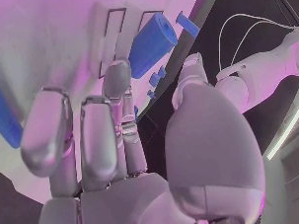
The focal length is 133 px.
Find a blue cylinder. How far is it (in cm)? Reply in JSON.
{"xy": [151, 44], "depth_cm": 12.3}
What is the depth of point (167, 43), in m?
0.12
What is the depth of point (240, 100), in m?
0.28
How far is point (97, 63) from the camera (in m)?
0.11
